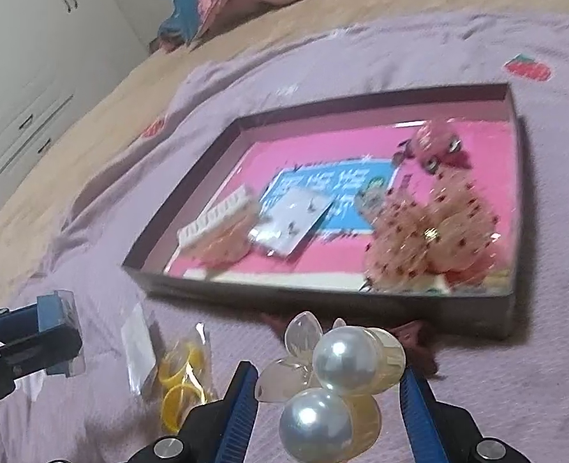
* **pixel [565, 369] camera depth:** 6 in
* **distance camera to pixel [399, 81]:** 17 in
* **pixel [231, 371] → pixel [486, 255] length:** 7 in
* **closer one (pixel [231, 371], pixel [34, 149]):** Pixel [231, 371]
